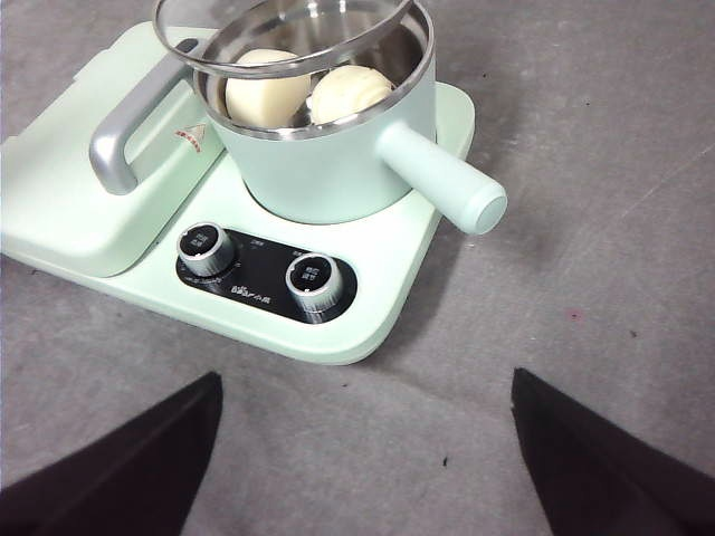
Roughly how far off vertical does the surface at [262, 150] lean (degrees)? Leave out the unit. 0
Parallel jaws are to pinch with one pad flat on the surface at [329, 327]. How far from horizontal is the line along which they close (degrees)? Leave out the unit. 86
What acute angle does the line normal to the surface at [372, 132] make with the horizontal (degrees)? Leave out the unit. 8
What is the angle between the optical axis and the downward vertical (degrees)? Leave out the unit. 35
